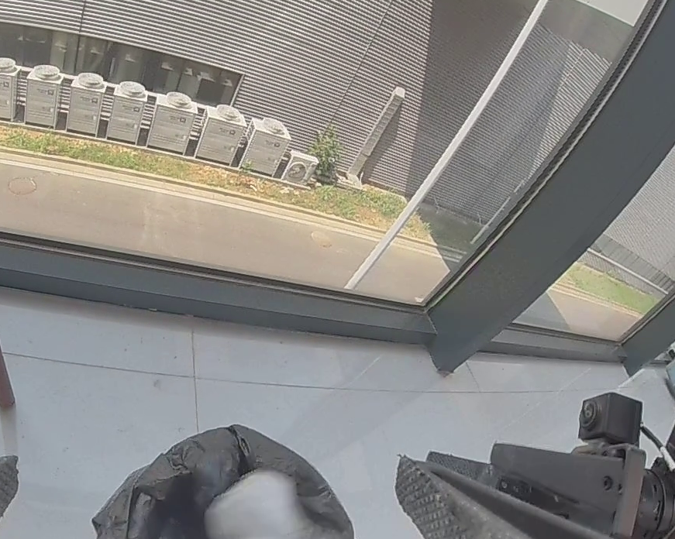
- Depth-wise, the spot at pixel [456, 305] or the spot at pixel [228, 57]: which comes first?
- the spot at pixel [228, 57]
- How far does the camera sit from the spot at pixel [196, 521]? (Unit: metres)
- 0.321 m
- Roughly how far is the spot at pixel [196, 521] from the spot at pixel [5, 225] in the actual scene? (Unit: metres)
- 0.635 m
- How far does the camera sit from the spot at pixel [68, 315]? (Unit: metres)
- 0.607 m
- I'd like the distance from the camera to the spot at pixel [270, 143]. (Unit: metres)
- 0.658 m
- Could you estimate how far the spot at pixel [328, 90] is from the camera? (Unit: metres)
- 0.624 m
- From where this photo was taken, how far away is the spot at pixel [5, 225]? (Unit: metres)
- 0.572 m
